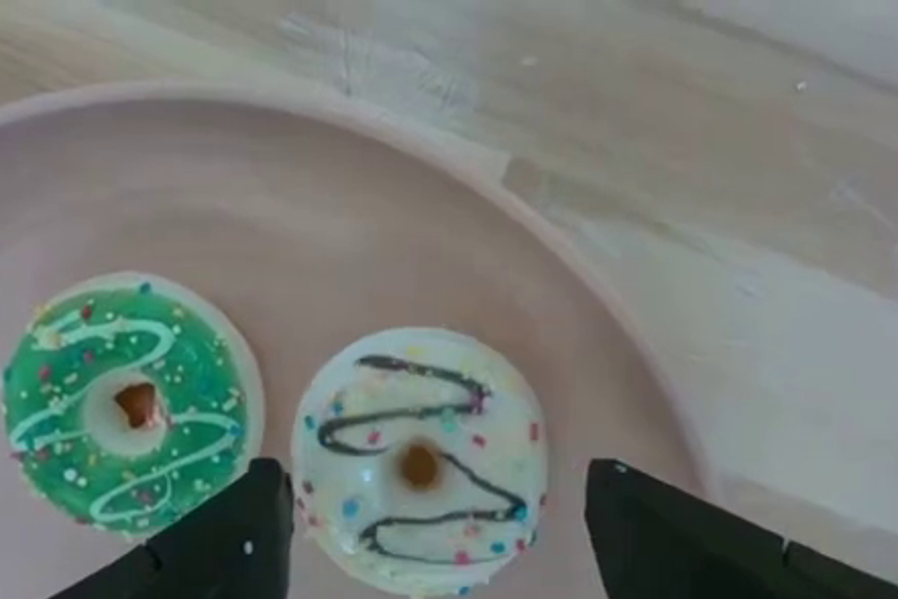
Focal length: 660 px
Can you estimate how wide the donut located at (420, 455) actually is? That'd be about 4.5 centimeters.
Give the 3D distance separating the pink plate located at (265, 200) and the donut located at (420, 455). Somewhere around 5.4 centimeters.
